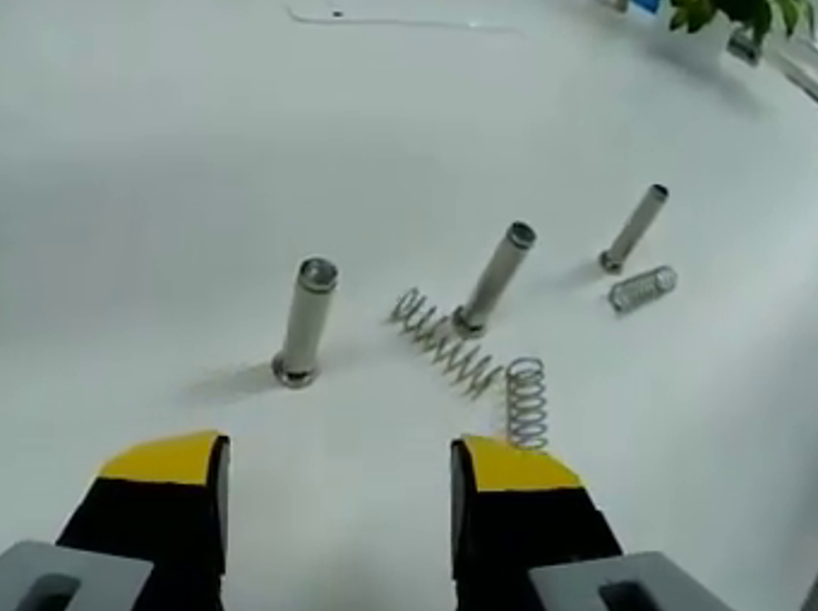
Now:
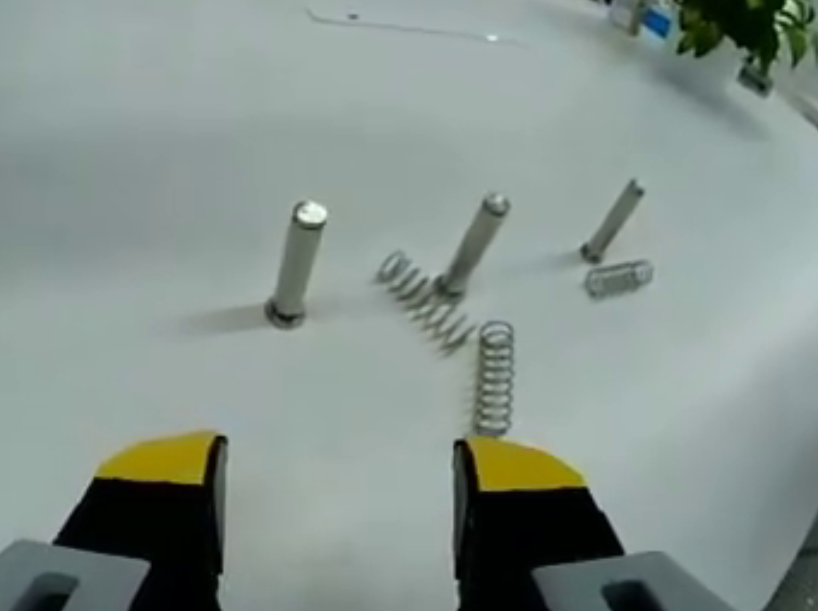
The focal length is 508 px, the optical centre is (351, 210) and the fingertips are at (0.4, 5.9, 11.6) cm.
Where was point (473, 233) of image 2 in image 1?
[495, 266]
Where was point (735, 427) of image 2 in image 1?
[763, 434]
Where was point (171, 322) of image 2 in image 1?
[171, 389]
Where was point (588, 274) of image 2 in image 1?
[612, 287]
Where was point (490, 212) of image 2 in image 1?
[514, 244]
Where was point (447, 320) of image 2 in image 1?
[471, 360]
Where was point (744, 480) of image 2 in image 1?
[774, 487]
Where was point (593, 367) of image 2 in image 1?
[624, 392]
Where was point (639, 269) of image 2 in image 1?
[661, 276]
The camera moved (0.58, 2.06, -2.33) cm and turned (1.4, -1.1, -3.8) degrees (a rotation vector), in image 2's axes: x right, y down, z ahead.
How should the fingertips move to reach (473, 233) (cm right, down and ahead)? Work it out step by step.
Same point in image 1: (495, 266)
Lens distortion: small
With the camera's turn undone = (495, 266) rotated by (-1.4, 1.1, 3.8) degrees = (502, 289)
Parallax in y = 289 - 233 = 56 px
Pixels from centre = 289 - 210 = 79 px
Depth = (focal length * move down - pixels from centre * move ahead) / parallax = (508 * 2.06 - 79 * (-2.33)) / 56 = (1046.48 - (-184.07)) / 56 = 1230.55 / 56 = 22.0 cm
Right of the camera = (x - centre x) * depth / focal length = (473 - 351) * 22.0 / 508 = 5.3 cm
Down from the camera = (y - centre y) * depth / focal length = (233 - 210) * 22.0 / 508 = 1.0 cm
Offset = (right, down, depth) - fingertips = (5.3, 1.0, 22.0) - (0.4, 5.9, 11.6) = (4.9, -4.9, 10.4) cm
Between the fingers? no
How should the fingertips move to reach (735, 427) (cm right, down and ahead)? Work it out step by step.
Same point in image 1: (763, 434)
Lens distortion: too large to triangulate
Depth ~ 20.8 cm
Right of the camera ~ 21.9 cm
Down from the camera ~ 12.4 cm
Offset = (right, down, depth) - fingertips = (21.9, 12.4, 20.8) - (0.4, 5.9, 11.6) = (21.5, 6.5, 9.2) cm
Between the fingers? no
